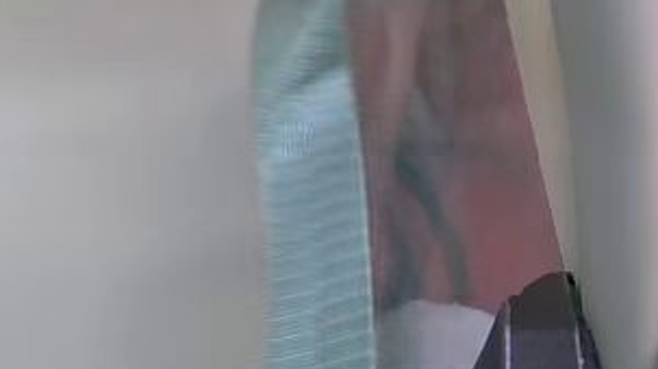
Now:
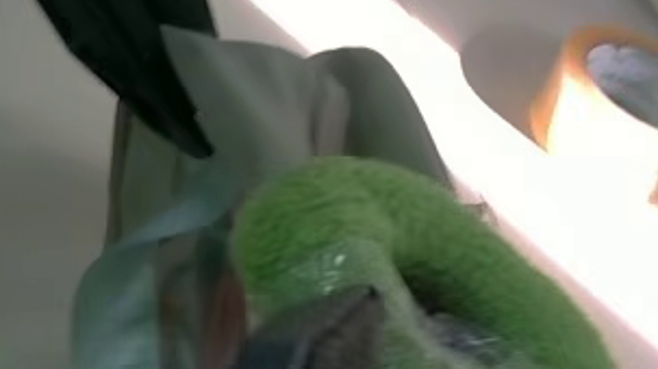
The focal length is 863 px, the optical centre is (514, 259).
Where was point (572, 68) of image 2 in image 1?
out of view
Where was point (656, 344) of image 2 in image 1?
out of view
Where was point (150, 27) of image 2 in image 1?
out of view
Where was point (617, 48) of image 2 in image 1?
out of view
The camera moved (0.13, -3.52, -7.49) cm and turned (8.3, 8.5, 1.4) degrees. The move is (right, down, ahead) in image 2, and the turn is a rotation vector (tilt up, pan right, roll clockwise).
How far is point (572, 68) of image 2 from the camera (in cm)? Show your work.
Match in image 1: out of view, so can't triangulate
Depth: about 45.2 cm
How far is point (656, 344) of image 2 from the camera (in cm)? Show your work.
Match in image 1: out of view, so can't triangulate
Depth: about 41.2 cm
